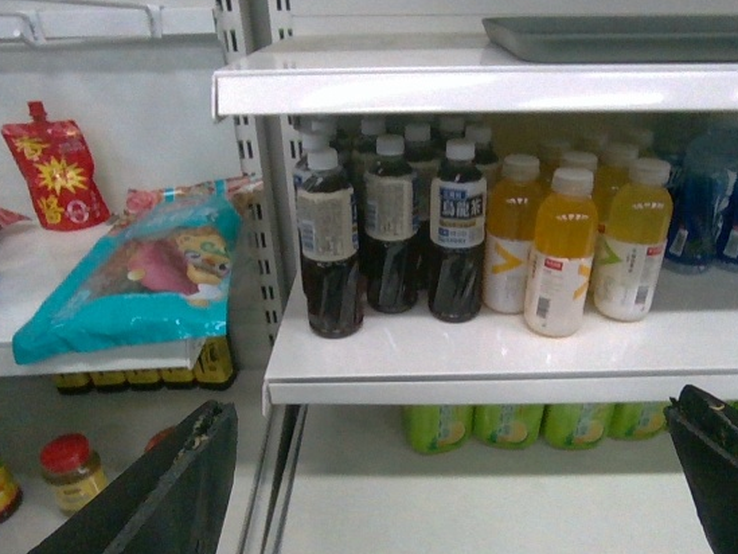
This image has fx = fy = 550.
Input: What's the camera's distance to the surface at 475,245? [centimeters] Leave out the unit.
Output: 59.5
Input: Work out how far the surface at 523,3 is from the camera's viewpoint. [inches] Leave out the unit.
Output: 27.1
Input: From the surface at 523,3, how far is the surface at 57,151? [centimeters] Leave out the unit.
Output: 63.7
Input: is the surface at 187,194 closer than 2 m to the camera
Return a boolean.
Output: true
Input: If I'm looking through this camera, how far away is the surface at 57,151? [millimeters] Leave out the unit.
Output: 749
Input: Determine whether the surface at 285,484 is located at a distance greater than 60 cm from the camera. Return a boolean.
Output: true
